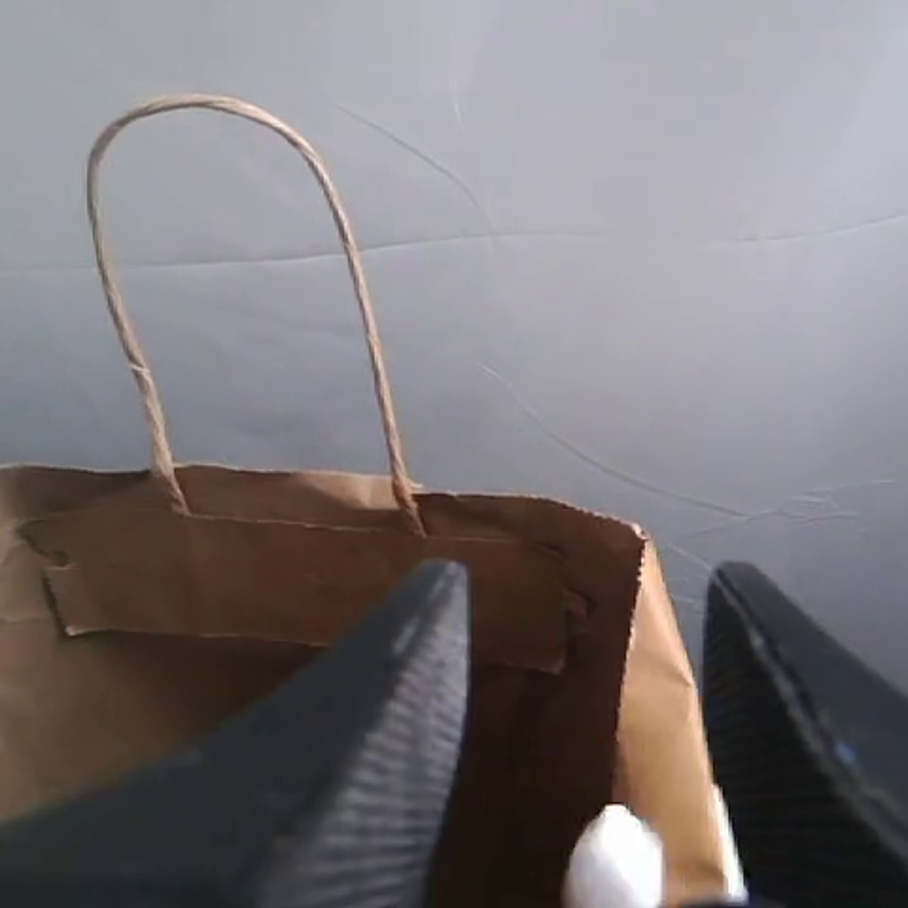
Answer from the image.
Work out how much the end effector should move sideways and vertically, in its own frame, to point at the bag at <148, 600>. 12.5 cm to the left, 7.4 cm down.
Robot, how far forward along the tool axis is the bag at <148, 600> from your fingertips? 14.1 cm.
